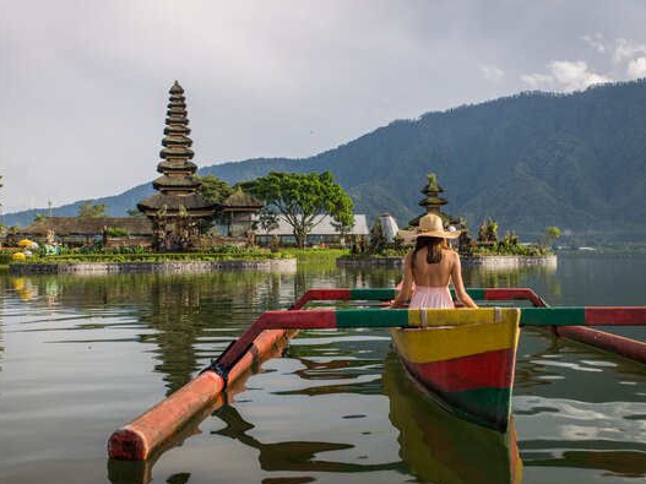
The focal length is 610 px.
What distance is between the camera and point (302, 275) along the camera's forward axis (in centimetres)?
3572

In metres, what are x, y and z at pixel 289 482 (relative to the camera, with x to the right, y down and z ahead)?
(-0.24, 1.71, 4.31)

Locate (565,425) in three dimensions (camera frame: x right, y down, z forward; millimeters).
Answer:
(2244, 1702, 5701)

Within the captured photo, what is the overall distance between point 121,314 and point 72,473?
451 inches

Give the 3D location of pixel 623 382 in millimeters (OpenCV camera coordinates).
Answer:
(3658, 1718, 7530)

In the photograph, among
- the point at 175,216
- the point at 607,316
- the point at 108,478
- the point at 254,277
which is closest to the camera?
the point at 108,478

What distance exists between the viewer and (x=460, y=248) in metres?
56.2

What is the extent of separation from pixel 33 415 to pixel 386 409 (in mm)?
3600

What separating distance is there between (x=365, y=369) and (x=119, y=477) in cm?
467

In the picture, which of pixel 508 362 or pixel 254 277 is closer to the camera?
pixel 508 362

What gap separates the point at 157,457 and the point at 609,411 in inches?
176

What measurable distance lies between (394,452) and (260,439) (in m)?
1.18

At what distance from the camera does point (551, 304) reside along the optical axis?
1792 centimetres

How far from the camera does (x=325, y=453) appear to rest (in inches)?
194

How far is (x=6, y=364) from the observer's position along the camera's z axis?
28.6 feet

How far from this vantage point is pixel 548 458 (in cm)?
479

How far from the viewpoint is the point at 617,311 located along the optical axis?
627 cm

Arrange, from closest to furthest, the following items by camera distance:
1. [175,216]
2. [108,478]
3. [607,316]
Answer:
1. [108,478]
2. [607,316]
3. [175,216]

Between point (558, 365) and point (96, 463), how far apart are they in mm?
6468

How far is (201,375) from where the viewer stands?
241 inches

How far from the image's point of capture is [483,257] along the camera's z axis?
168 feet

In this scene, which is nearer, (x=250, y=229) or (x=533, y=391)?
(x=533, y=391)

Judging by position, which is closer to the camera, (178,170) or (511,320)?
(511,320)
